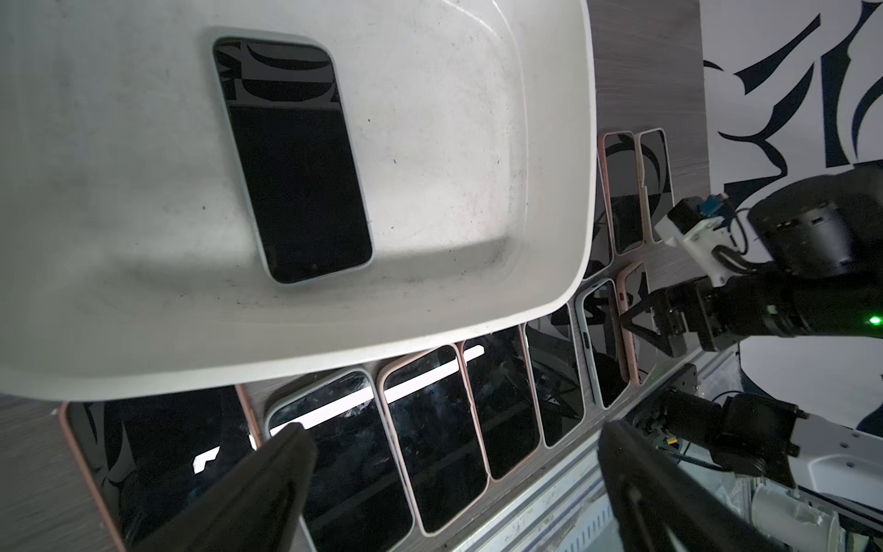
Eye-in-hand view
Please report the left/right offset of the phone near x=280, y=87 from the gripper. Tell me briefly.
Approximately 11.0 centimeters to the left.
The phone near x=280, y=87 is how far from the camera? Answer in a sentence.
It's 20.5 centimeters away.
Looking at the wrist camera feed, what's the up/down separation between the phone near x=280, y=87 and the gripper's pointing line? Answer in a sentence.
Offset is 9.6 centimeters up.
